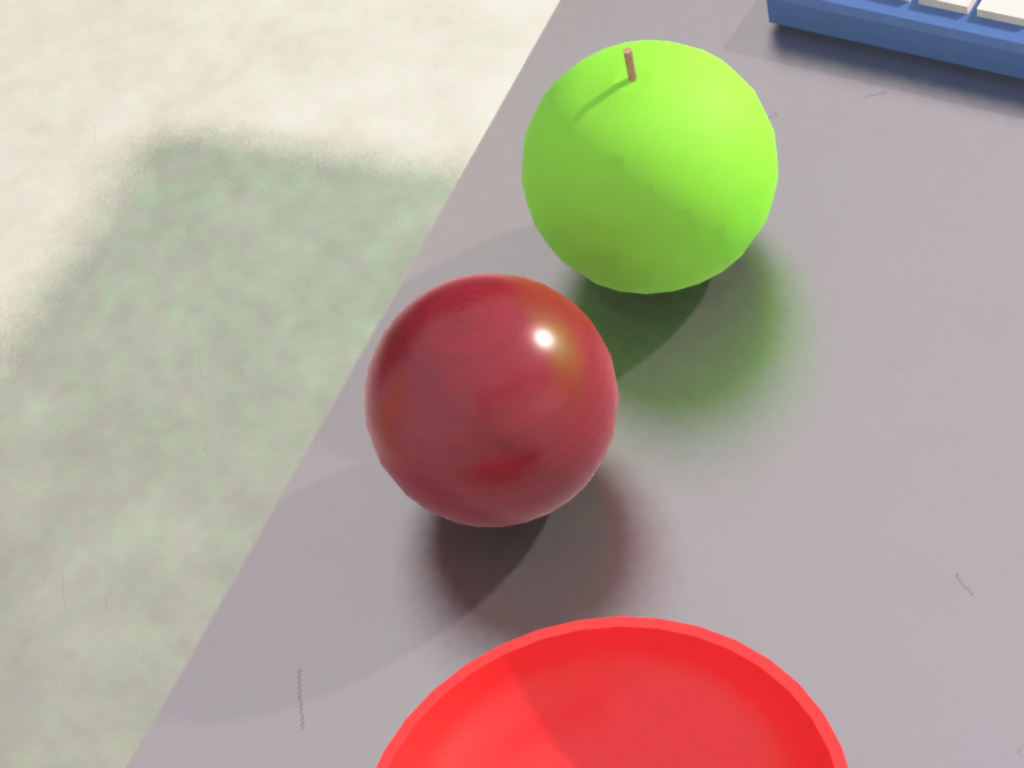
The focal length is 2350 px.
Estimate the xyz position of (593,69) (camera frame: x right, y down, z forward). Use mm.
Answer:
(23, -87, 650)

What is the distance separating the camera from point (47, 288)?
172.4cm

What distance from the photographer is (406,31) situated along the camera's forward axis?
1.847 m

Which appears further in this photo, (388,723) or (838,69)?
(838,69)

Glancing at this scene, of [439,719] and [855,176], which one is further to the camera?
[855,176]

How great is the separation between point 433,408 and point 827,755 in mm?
131

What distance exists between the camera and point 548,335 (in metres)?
0.593

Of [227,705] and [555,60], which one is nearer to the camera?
[227,705]

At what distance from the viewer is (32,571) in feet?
5.071

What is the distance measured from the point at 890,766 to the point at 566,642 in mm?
83

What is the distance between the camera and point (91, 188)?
1790 mm

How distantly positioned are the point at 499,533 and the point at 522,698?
0.221ft

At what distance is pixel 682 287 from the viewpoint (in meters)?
0.661

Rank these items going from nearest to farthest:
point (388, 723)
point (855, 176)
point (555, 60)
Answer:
point (388, 723), point (855, 176), point (555, 60)

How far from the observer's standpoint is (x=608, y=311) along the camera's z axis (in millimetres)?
678

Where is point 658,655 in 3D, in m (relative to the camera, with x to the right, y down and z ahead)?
(0.036, 0.066, 0.571)

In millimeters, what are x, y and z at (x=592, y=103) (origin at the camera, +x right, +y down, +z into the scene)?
(22, -76, 641)

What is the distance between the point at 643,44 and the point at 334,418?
137 millimetres

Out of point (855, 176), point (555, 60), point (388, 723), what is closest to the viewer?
point (388, 723)

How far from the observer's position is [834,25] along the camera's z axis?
0.733m

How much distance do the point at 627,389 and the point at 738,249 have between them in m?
0.050

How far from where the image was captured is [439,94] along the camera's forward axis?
70.46 inches

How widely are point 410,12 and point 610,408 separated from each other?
1.295 metres
